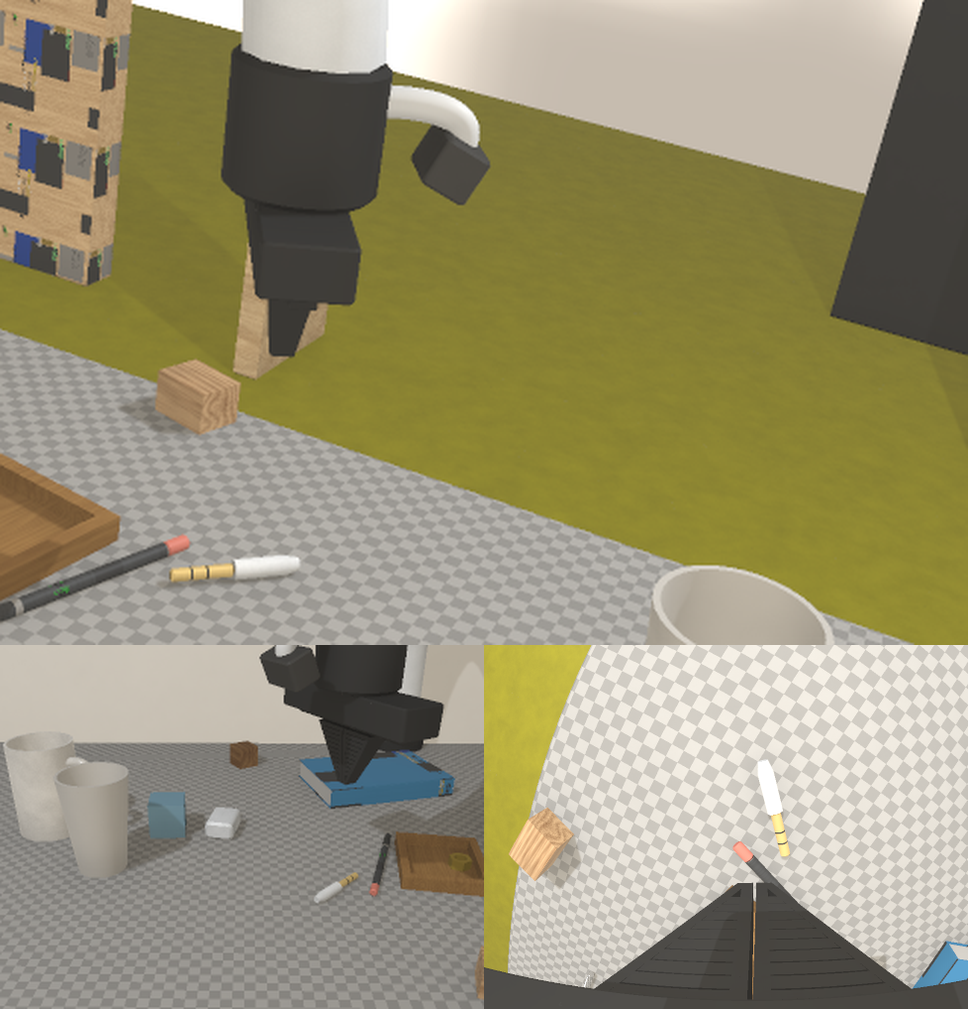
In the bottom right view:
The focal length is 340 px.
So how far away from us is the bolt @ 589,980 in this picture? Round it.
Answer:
28 centimetres
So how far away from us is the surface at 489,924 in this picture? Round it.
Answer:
134 centimetres
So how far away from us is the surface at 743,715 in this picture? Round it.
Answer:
19 centimetres
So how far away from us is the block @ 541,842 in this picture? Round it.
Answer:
21 centimetres
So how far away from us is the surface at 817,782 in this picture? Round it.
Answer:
20 centimetres
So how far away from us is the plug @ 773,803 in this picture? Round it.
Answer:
20 centimetres
